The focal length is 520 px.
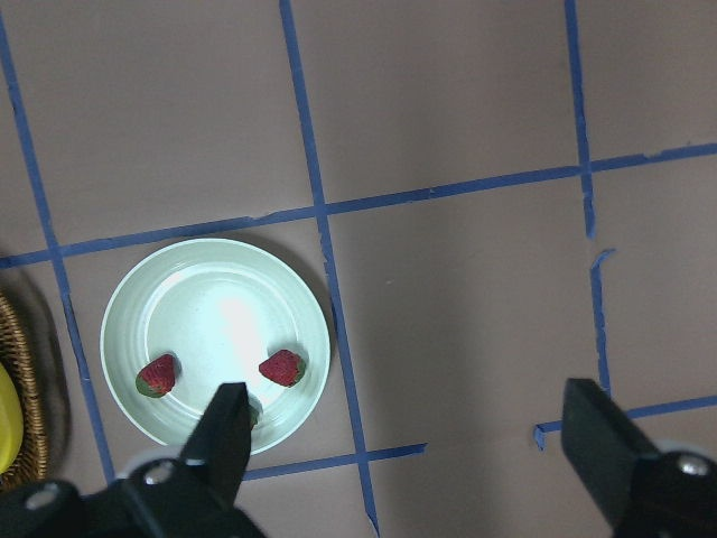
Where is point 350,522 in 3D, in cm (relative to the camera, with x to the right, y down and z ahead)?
(-1.7, 24.8, 50.7)

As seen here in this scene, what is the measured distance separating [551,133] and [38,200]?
0.45 metres

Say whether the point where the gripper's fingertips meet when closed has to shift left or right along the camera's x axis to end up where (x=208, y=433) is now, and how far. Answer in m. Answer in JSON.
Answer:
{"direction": "left", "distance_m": 0.046}

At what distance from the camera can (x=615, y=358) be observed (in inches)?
19.33

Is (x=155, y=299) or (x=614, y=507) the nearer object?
(x=614, y=507)

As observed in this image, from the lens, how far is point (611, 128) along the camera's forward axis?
0.46 meters

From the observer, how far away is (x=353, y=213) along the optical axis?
0.47 meters

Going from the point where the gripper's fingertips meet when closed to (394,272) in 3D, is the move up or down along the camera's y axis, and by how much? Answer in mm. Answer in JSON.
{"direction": "up", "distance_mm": 34}

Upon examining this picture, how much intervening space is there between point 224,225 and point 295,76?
0.468 ft

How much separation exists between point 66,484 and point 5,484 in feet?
1.61

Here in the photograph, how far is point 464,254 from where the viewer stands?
0.47 m

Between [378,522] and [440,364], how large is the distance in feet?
0.55

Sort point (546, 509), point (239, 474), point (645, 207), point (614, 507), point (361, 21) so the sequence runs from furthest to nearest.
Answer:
point (546, 509) → point (645, 207) → point (361, 21) → point (239, 474) → point (614, 507)

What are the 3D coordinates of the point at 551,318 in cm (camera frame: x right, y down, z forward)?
(17.0, 4.8, 48.4)

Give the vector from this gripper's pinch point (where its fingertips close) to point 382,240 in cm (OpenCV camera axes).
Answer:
(0.2, -6.3, 31.0)

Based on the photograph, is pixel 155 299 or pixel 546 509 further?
pixel 546 509

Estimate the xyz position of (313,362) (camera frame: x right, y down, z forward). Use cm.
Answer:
(-4.9, 8.6, 47.3)

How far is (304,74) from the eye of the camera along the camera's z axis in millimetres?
448

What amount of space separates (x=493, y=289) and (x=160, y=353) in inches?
12.07

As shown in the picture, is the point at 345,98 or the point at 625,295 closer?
the point at 345,98

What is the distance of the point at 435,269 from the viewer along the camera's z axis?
47.4cm

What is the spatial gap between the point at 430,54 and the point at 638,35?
0.18 metres

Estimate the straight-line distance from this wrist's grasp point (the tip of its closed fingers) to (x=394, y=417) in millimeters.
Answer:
349

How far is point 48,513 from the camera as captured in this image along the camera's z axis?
0.09m

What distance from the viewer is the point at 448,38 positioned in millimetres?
448

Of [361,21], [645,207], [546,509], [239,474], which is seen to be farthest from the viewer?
[546,509]

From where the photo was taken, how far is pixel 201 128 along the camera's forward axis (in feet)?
1.48
